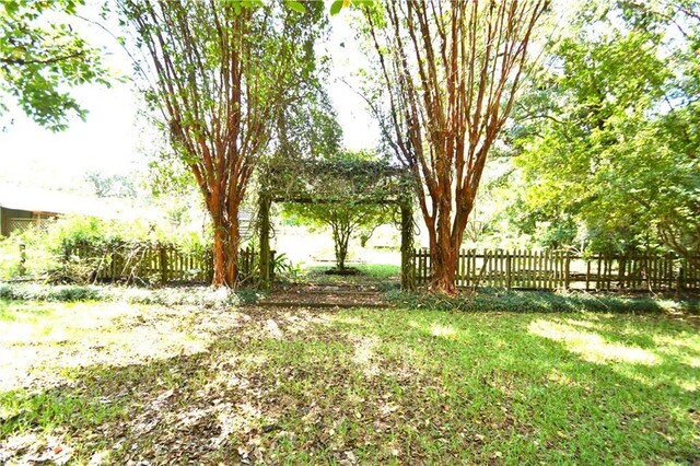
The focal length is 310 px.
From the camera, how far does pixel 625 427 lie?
2.98m

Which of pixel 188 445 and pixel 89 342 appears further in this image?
pixel 89 342

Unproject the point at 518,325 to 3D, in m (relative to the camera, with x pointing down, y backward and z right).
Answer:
(1.88, -6.38, 3.44)

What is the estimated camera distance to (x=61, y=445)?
255 centimetres

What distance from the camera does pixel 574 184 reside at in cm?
847

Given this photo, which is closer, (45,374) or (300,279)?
(45,374)

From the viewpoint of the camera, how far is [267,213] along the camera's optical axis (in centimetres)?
890

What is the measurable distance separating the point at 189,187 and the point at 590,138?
11331 mm

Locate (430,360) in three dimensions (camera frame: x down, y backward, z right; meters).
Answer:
(1.79, -4.42, 1.13)

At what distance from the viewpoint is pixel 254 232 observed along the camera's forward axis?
28.9 ft

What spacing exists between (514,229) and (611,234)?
27.4 ft

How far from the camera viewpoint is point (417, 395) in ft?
11.3

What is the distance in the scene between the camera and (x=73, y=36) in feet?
13.4

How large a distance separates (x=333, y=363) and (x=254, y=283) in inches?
207

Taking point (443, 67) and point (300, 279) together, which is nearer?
point (443, 67)

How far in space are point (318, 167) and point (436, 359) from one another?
6021 mm

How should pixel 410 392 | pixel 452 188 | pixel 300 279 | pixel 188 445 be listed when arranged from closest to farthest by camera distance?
1. pixel 188 445
2. pixel 410 392
3. pixel 452 188
4. pixel 300 279

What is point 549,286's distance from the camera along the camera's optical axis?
9203 mm

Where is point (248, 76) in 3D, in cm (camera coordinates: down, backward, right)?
(-335, -670, -216)

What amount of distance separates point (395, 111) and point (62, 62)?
6.69m

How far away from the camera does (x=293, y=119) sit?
344 inches

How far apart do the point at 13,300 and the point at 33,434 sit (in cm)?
703

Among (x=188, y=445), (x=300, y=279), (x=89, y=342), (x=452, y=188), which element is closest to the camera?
(x=188, y=445)
